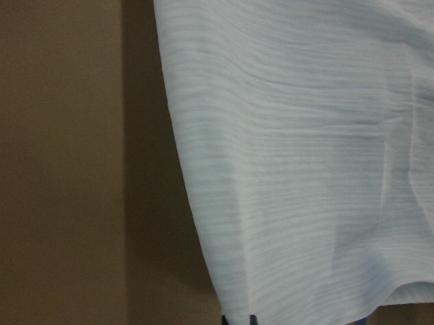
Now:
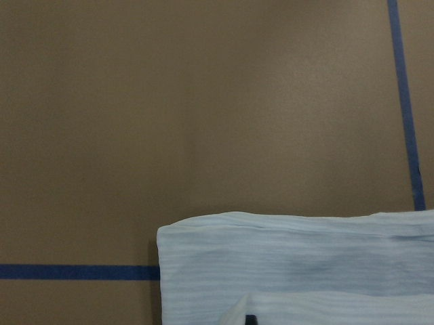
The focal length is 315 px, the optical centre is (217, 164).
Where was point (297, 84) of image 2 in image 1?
out of view
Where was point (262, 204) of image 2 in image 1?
out of view
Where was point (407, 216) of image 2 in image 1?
out of view
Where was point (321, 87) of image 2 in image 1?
out of view
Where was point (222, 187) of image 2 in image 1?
out of view
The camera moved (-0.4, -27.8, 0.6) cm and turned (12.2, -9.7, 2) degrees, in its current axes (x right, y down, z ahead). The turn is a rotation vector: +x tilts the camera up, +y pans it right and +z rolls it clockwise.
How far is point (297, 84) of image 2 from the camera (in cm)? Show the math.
In image 1: out of view, so can't triangulate
Depth by eye: about 26.5 cm
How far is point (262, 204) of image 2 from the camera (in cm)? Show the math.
In image 1: out of view, so can't triangulate
Depth by eye: about 24.1 cm
